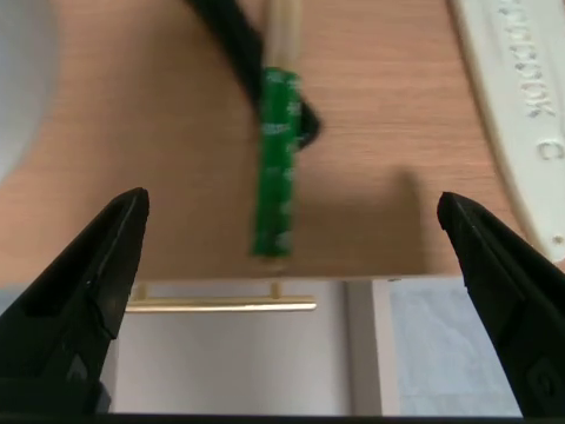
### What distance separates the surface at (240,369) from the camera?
around 53.3 cm

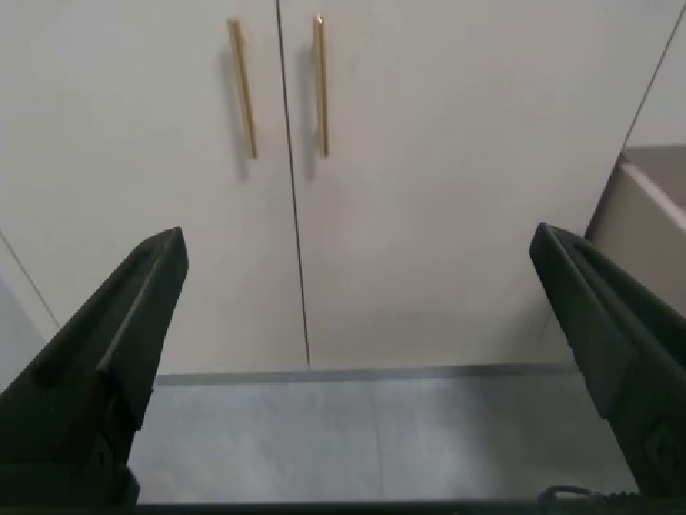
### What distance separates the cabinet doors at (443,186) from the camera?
around 60.8 cm

